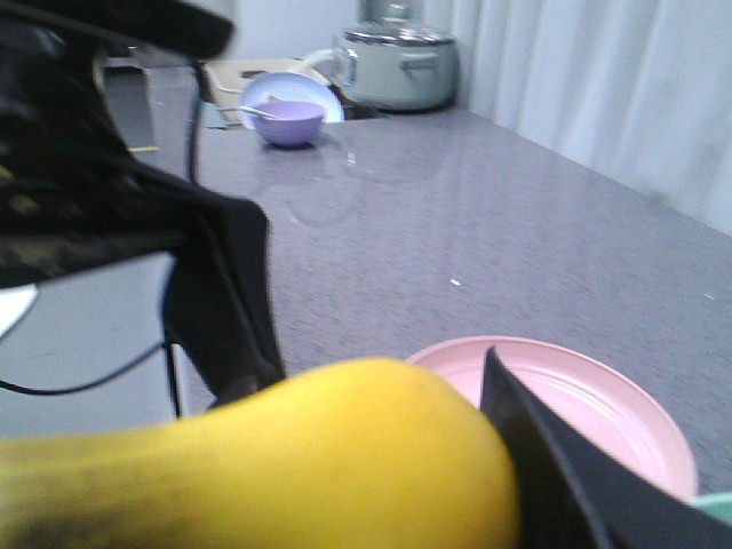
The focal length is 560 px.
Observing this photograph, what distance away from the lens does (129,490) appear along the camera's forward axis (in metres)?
0.075

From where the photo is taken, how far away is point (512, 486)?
75mm

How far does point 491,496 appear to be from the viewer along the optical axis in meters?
0.073

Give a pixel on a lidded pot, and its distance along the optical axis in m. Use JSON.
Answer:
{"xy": [397, 63], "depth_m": 1.156}

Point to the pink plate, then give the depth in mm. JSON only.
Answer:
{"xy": [583, 400], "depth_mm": 421}

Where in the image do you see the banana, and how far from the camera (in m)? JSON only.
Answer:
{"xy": [286, 458], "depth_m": 0.081}

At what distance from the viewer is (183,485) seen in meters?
0.077

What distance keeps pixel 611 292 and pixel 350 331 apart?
275mm

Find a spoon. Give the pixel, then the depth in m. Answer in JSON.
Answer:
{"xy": [260, 112], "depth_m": 0.935}

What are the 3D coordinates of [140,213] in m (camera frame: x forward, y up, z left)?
(0.180, 0.015, 0.071)

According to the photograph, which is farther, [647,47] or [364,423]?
[647,47]

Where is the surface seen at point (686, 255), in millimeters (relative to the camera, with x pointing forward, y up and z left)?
(651, 6, -372)

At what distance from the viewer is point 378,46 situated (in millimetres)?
1149

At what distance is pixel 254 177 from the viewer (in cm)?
83.9

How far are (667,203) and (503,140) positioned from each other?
0.342 meters

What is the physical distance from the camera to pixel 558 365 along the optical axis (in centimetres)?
44.2

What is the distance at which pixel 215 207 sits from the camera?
0.649ft

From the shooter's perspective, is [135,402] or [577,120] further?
[577,120]

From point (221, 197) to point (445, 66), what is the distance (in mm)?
1084

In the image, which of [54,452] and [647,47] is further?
[647,47]
